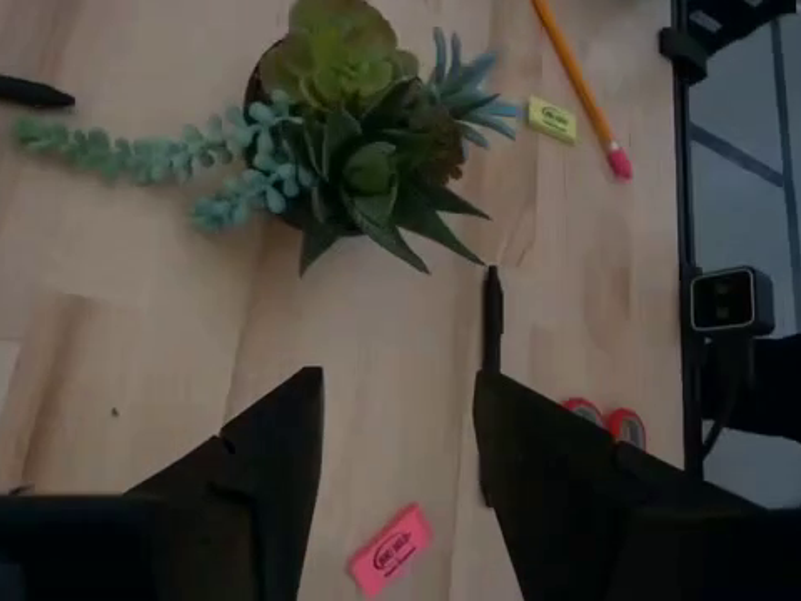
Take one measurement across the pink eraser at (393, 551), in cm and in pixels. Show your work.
Real size ≈ 2.4 cm
Opposite edges: (376, 534), (406, 565)
Size in pixels = √((406 − 376)² + (565 − 534)²) = 43 px
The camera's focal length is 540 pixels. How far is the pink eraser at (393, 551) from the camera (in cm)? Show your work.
Depth = focal length × real size ÷ size in pixels = 540 × 2.4 ÷ 43 = 30.1 cm
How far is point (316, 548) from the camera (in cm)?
27.0
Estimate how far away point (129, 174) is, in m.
0.27
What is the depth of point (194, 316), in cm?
26.7
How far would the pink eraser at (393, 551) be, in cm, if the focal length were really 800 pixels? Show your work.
Depth = focal length × real size ÷ size in pixels = 800 × 2.4 ÷ 43 = 44.7 cm
